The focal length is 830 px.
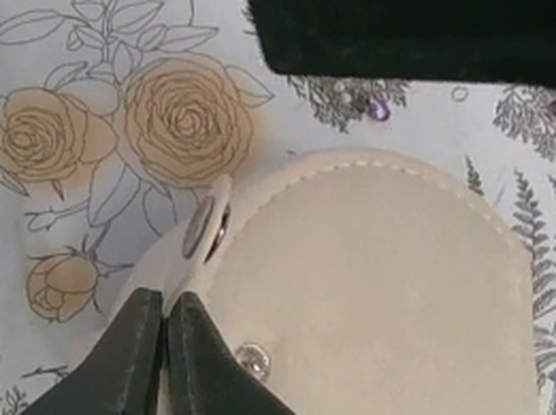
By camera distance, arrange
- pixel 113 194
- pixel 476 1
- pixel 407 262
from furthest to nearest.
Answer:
pixel 113 194
pixel 407 262
pixel 476 1

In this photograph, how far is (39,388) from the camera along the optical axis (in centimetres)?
19.3

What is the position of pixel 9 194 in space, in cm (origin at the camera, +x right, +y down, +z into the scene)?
(-6.8, -0.3, 20.2)

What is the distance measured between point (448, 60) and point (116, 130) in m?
0.15

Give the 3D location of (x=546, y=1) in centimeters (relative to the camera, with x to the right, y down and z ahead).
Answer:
(2.3, -1.8, 7.5)

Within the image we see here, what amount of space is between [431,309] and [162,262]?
6.7 cm

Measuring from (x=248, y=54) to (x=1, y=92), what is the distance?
0.07 metres

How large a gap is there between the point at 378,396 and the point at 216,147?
0.08m

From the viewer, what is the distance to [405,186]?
0.19 meters

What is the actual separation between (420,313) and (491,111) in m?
0.10

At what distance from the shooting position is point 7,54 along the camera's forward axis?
0.21 m

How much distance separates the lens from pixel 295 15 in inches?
3.49

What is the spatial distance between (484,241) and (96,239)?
9.4 cm

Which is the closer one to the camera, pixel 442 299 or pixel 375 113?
pixel 442 299

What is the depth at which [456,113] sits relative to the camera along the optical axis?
266mm

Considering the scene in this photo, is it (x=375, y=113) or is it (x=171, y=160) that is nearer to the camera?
(x=171, y=160)

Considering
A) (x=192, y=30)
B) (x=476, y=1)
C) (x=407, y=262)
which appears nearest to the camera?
(x=476, y=1)

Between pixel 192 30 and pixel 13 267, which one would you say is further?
pixel 192 30

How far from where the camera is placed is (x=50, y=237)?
204mm

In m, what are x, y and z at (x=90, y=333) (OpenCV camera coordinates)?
(-0.047, 0.031, 0.202)

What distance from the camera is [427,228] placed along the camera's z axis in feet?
0.64

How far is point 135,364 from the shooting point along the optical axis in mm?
107

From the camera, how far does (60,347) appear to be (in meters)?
0.20
